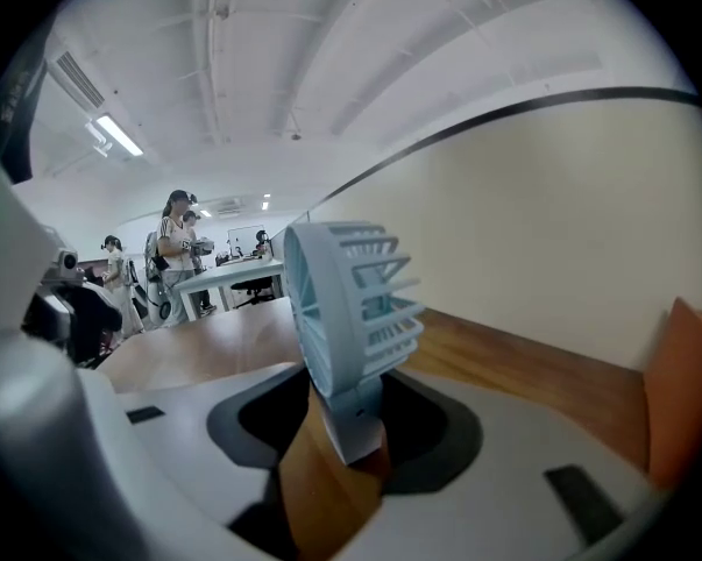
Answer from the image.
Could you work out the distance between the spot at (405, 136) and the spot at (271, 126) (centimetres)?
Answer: Roughly 324.0 cm.
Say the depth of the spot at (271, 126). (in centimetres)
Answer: Roughly 280.5 cm.
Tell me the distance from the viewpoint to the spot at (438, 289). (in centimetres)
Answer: Roughly 26.2 cm.
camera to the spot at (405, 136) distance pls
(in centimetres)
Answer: Roughly 365.6 cm.
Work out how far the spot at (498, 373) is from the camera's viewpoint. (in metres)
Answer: Roughly 0.126 m.
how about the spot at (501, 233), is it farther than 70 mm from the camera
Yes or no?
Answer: Yes.
